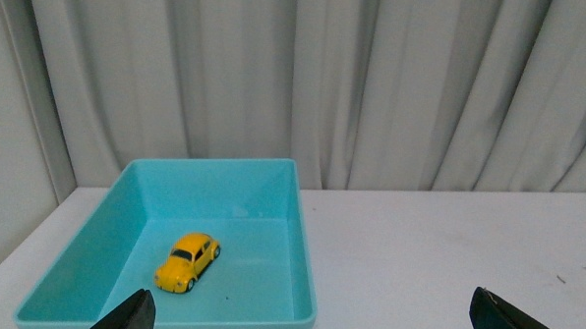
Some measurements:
Operator: How far is the teal box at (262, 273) from the end of the gripper fingers in cm? Just the number.
Robot: 40.4
